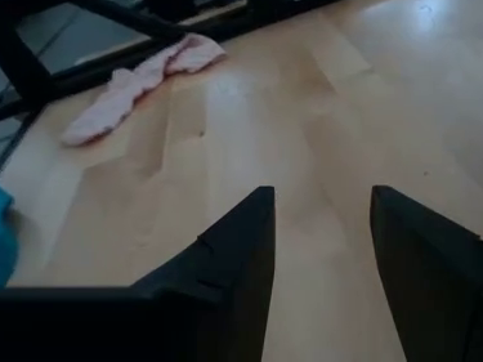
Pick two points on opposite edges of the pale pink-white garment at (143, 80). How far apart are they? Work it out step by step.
Physical size: about 21.8 cm
Edge pixels: (62, 134), (207, 38)
Size in the image = sqrt((207 - 62)^2 + (134 - 38)^2) = 174 px
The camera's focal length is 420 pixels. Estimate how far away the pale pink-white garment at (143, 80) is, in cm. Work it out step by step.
Distance = focal length * physical size / size in the image = 420 * 21.8 / 174 = 52.6 cm
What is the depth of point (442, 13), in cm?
47.4
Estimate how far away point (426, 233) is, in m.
0.077
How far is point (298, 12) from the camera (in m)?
0.604
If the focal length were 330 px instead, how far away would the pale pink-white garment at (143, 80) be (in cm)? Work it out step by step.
Distance = focal length * physical size / size in the image = 330 * 21.8 / 174 = 41.3 cm
